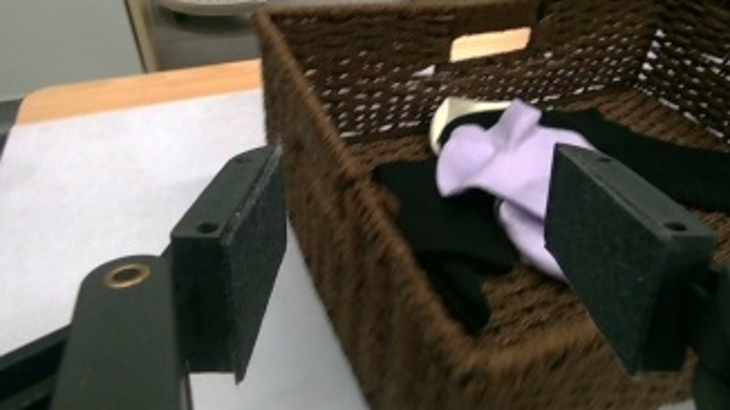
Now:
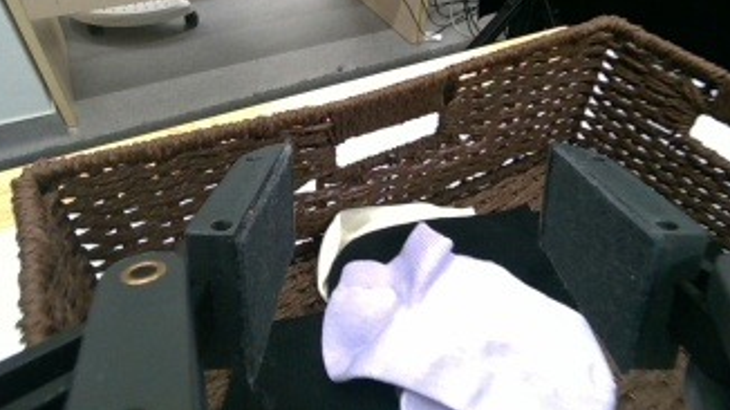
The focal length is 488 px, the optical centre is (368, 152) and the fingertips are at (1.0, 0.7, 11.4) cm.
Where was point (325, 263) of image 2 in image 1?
[437, 129]
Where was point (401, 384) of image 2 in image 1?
[502, 196]
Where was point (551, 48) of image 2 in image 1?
out of view
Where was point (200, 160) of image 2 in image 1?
[362, 27]
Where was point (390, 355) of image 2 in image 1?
[492, 179]
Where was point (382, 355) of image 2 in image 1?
[486, 178]
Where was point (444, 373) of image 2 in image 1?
[532, 192]
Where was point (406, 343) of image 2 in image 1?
[504, 173]
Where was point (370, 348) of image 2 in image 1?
[476, 175]
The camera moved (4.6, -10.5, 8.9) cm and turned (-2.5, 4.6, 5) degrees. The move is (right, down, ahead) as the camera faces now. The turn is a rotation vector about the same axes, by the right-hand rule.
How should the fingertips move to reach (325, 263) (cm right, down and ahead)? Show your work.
Same point in image 1: (437, 129)
Lens distortion: small
Without the rotation = (437, 129) rotated by (2.5, -4.6, -5) degrees = (394, 104)
Shift in y = 104 - 263 = -159 px
Pixels from centre = 104 - 152 = -48 px
Depth = (focal length × move down - pixels from centre × move ahead) / shift = (488 × (-10.5) - (-48) × 8.9) / (-159) = (-5124 - (-427.2)) / (-159) = -4696.8 / (-159) = 29.5 cm
Right of the camera = (x - centre x) × depth / focal length = (325 - 368) × 29.5 / 488 = -2.6 cm
Down from the camera = (y - centre y) × depth / focal length = (263 - 152) × 29.5 / 488 = 6.7 cm
Offset = (right, down, depth) - fingertips = (-2.6, 6.7, 29.5) - (1.0, 0.7, 11.4) = (-3.6, 6.0, 18.1) cm
Would closing now pinch that exact spot? no
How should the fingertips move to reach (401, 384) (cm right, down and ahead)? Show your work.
Same point in image 1: (502, 196)
Lens distortion: small
Without the rotation = (502, 196) rotated by (2.5, -4.6, -5) degrees = (463, 164)
Shift in y = 164 - 384 = -220 px
Pixels from centre = 164 - 152 = 12 px
Depth = (focal length × move down - pixels from centre × move ahead) / shift = (488 × (-10.5) - 12 × 8.9) / (-220) = (-5124 - 106.8) / (-220) = -5230.8 / (-220) = 23.8 cm
Right of the camera = (x - centre x) × depth / focal length = (401 - 368) × 23.8 / 488 = 1.6 cm
Down from the camera = (y - centre y) × depth / focal length = (384 - 152) × 23.8 / 488 = 11.3 cm
Offset = (right, down, depth) - fingertips = (1.6, 11.3, 23.8) - (1.0, 0.7, 11.4) = (0.6, 10.6, 12.4) cm
Would closing now pinch that exact spot? no
